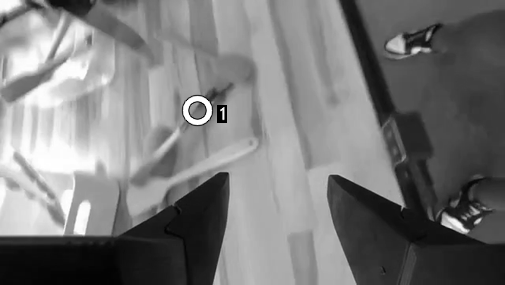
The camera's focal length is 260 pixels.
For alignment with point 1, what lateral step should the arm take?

It comes to 9.2 cm left.

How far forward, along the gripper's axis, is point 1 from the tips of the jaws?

26.6 cm.

